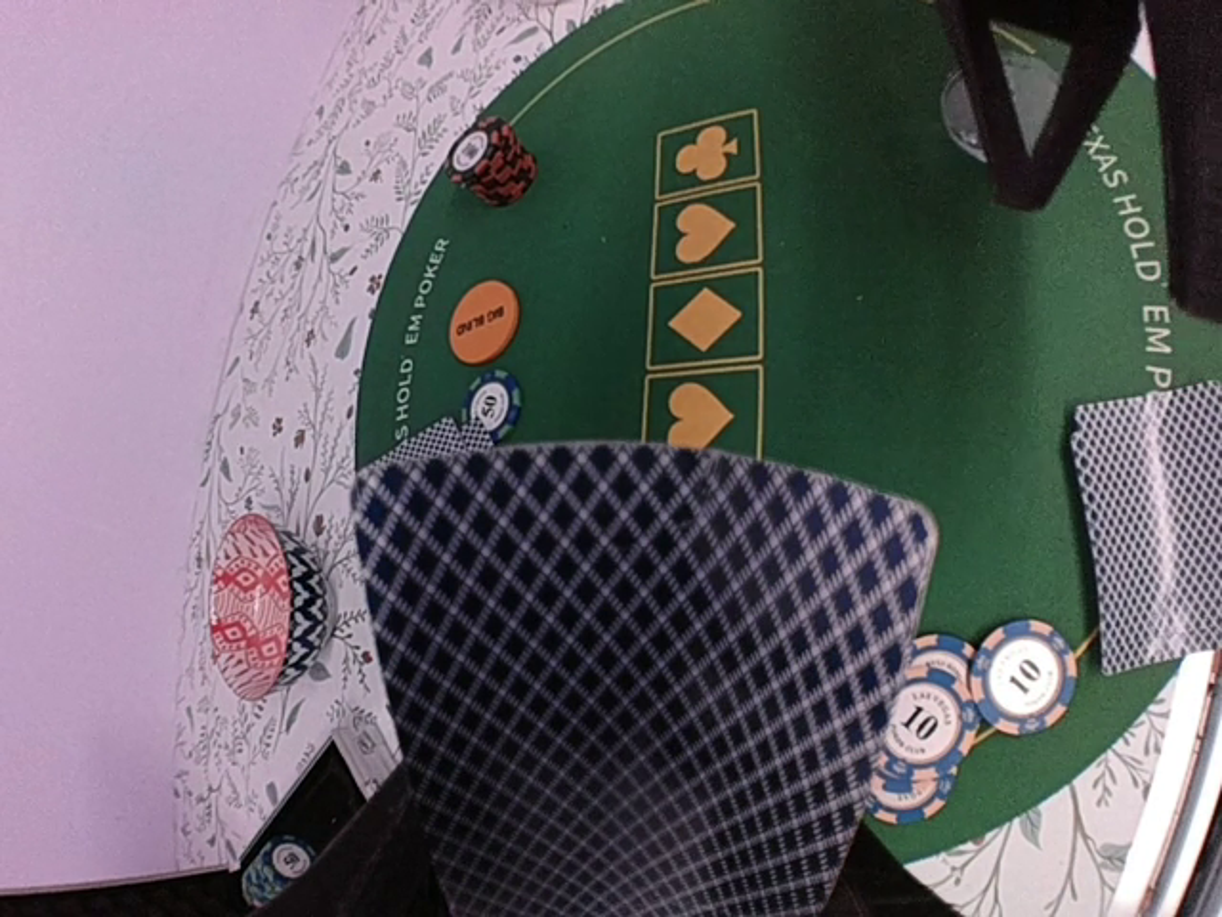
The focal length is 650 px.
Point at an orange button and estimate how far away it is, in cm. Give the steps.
Location: (484, 319)
Edges: (458, 357), (511, 287)
Size in pixels = √((511 − 458)² + (357 − 287)²) = 88 px
Actual size ≈ 4.9 cm
Distance = focal length × actual size ÷ size in pixels = 650 × 4.9 ÷ 88 = 36.2 cm
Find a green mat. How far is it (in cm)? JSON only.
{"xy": [860, 287], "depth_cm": 24.6}
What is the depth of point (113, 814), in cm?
44.5
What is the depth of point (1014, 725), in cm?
17.6
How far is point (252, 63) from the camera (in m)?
0.52
